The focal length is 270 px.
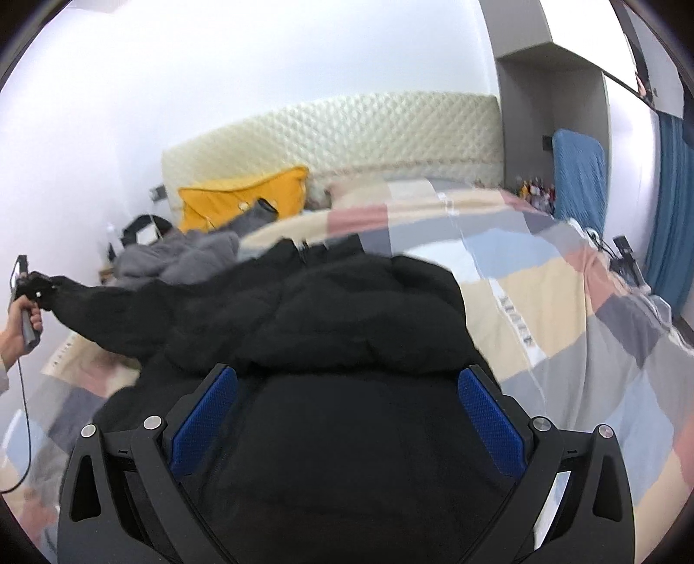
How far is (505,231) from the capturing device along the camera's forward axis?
59.9 centimetres

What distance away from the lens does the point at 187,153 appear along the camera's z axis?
3.361 feet

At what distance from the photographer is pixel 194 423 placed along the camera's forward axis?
0.234 feet

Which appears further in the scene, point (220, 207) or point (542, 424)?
point (220, 207)

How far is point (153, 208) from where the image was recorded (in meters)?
1.252

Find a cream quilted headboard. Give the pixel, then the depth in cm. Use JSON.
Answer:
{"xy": [347, 130], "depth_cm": 100.4}

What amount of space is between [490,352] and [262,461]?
1.040ft

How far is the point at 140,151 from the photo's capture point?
1.055 metres

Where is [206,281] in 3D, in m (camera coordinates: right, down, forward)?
(-0.293, -0.018, 0.511)

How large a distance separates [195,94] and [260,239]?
3.323 ft

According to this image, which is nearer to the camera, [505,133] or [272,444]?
[272,444]

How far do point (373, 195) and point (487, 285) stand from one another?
0.567m

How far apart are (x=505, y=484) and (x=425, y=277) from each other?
0.935ft

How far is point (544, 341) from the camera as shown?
0.312 metres

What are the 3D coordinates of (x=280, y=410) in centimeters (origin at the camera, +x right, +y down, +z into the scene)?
(-6.3, 11.7, 23.6)

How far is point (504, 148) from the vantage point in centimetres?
99.8

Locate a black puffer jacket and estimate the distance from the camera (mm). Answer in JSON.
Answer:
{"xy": [347, 313], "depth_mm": 309}

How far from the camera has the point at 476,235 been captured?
603 mm

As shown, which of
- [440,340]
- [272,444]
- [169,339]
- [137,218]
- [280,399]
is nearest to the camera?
[272,444]
